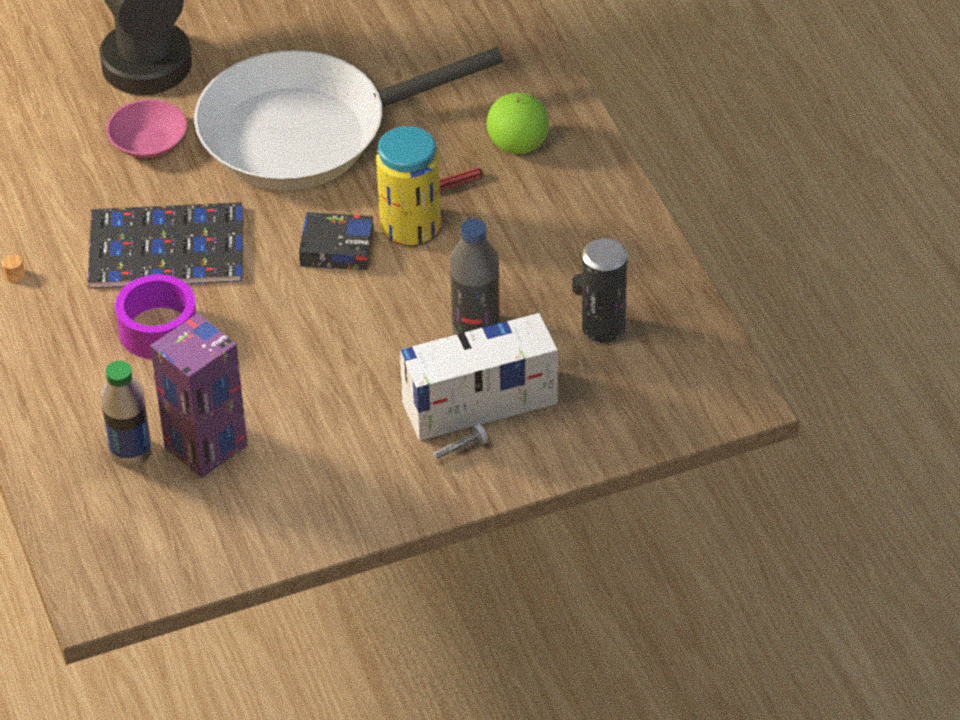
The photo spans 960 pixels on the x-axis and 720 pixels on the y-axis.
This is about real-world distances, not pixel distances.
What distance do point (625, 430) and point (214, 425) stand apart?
0.484 meters

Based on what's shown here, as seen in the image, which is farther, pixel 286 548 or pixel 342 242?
pixel 342 242

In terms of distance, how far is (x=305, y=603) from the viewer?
446.3 centimetres

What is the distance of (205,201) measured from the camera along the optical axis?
3.960 m

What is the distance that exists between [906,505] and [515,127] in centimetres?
98.2

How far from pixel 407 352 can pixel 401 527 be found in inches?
8.23

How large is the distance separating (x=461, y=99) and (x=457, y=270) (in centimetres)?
44.8

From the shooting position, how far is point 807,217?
195.84 inches

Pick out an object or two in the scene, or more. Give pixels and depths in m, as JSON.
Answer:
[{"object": "bolt", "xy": [461, 443], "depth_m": 3.657}]

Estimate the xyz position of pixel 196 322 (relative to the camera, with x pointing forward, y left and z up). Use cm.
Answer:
(357.4, 32.4, 4.3)

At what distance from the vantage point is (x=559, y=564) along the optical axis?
14.776ft

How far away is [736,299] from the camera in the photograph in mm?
4855

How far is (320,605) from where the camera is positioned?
175.61 inches

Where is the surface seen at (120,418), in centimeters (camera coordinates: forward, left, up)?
(359.9, 41.3, -6.7)

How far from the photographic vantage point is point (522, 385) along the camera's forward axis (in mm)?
3671

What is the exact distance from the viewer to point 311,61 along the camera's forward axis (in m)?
4.082

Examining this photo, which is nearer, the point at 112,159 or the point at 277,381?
the point at 277,381

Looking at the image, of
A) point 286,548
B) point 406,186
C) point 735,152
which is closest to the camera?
point 286,548
